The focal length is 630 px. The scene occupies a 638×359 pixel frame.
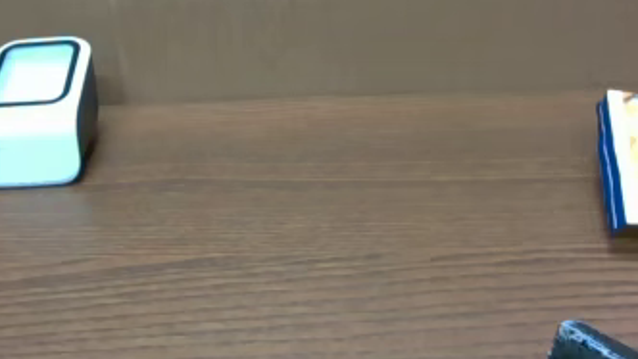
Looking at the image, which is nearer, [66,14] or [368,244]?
[368,244]

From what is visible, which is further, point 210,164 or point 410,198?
point 210,164

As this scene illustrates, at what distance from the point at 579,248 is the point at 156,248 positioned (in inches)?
10.75

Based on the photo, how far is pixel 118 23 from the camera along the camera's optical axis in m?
0.59

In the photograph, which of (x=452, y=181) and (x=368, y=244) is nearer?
(x=368, y=244)

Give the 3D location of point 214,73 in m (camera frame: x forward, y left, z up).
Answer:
(0.622, 0.107, 0.108)

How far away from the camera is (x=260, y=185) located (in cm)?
48.9

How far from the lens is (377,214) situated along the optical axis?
45.4 cm

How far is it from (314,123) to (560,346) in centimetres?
48.9

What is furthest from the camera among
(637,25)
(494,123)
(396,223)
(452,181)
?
(637,25)

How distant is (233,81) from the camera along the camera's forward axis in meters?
0.63

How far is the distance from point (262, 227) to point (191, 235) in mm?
50

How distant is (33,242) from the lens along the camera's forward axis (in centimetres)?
42.2

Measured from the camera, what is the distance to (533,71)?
63.9 centimetres

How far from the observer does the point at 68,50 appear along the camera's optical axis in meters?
0.52

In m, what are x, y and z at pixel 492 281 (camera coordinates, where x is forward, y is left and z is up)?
(0.394, -0.102, -0.060)

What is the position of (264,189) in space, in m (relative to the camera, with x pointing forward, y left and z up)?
(0.483, 0.044, -0.007)

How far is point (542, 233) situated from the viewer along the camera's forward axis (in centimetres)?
43.4

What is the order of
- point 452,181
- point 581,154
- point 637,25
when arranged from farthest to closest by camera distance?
point 637,25 → point 581,154 → point 452,181

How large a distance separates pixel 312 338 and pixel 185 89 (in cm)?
35.7

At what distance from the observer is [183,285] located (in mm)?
386

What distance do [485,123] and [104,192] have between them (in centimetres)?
33.6

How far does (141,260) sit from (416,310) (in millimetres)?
176
